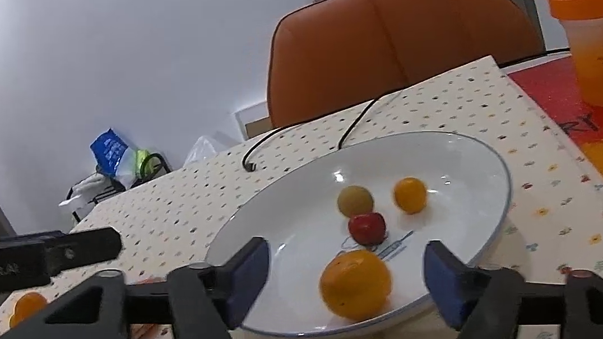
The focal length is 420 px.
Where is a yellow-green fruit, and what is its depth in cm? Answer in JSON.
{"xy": [355, 200], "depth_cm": 30.7}
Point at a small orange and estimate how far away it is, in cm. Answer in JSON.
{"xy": [355, 284], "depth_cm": 20.7}
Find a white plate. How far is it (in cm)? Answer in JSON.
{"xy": [296, 213], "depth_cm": 33.3}
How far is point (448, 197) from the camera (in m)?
0.287
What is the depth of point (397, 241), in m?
0.274
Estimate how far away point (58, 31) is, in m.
1.750
